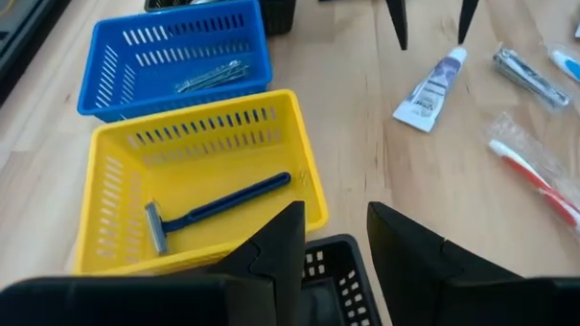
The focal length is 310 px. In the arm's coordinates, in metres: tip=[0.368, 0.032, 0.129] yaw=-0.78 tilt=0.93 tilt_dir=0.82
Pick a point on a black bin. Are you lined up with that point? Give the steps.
Black bin: at (331, 270)
Where the gripper would land, going straight down: (332, 292)
Error right in the image: about -0.001 m
Error up in the image: about 0.012 m
Image right, in the arm's axes = (cos(yaw), sin(yaw)) = (cos(-0.78), sin(-0.78)) = (0.711, -0.703)
Image up, in the arm's axes = (-sin(yaw), cos(yaw)) = (0.703, 0.711)
Move = error right * image right + error up * image up = -0.001 * (0.711, -0.703) + 0.012 * (0.703, 0.711) = (0.008, 0.009) m
Target = tip + move = (0.368, 0.032) + (0.008, 0.009) = (0.376, 0.041) m
Distance to move = sqrt(0.008^2 + 0.009^2) = 0.012 m
Lined up (within 0.02 m)? 0.012 < 0.02, so yes
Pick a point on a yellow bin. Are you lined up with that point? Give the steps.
Yellow bin: at (116, 181)
Where the gripper would land, going straight down: (332, 292)
Error right in the image: about -0.157 m
Error up in the image: about 0.071 m
Image right, in the arm's axes = (cos(yaw), sin(yaw)) = (cos(-0.78), sin(-0.78)) = (0.711, -0.703)
Image up, in the arm's axes = (-sin(yaw), cos(yaw)) = (0.703, 0.711)
Move = error right * image right + error up * image up = -0.157 * (0.711, -0.703) + 0.071 * (0.703, 0.711) = (-0.062, 0.161) m
Target = tip + move = (0.368, 0.032) + (-0.062, 0.161) = (0.306, 0.193) m
Distance to move = sqrt((-0.062)^2 + 0.161^2) = 0.173 m
Lined up (within 0.02 m)? 0.173 >= 0.02, so no
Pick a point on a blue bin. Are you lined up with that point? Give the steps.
Blue bin: at (168, 46)
Where the gripper would land, going straight down: (332, 292)
Error right in the image: about -0.160 m
Error up in the image: about 0.231 m
Image right, in the arm's axes = (cos(yaw), sin(yaw)) = (cos(-0.78), sin(-0.78)) = (0.711, -0.703)
Image up, in the arm's axes = (-sin(yaw), cos(yaw)) = (0.703, 0.711)
Move = error right * image right + error up * image up = -0.160 * (0.711, -0.703) + 0.231 * (0.703, 0.711) = (0.049, 0.277) m
Target = tip + move = (0.368, 0.032) + (0.049, 0.277) = (0.417, 0.309) m
Distance to move = sqrt(0.049^2 + 0.277^2) = 0.281 m
Lined up (within 0.02 m)? 0.281 >= 0.02, so no
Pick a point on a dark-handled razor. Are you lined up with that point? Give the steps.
Dark-handled razor: at (216, 204)
Where the gripper would land, going straight down: (332, 292)
Error right in the image: about -0.089 m
Error up in the image: about 0.063 m
Image right, in the arm's axes = (cos(yaw), sin(yaw)) = (cos(-0.78), sin(-0.78)) = (0.711, -0.703)
Image up, in the arm's axes = (-sin(yaw), cos(yaw)) = (0.703, 0.711)
Move = error right * image right + error up * image up = -0.089 * (0.711, -0.703) + 0.063 * (0.703, 0.711) = (-0.019, 0.107) m
Target = tip + move = (0.368, 0.032) + (-0.019, 0.107) = (0.349, 0.139) m
Distance to move = sqrt((-0.019)^2 + 0.107^2) = 0.109 m
Lined up (within 0.02 m)? 0.109 >= 0.02, so no
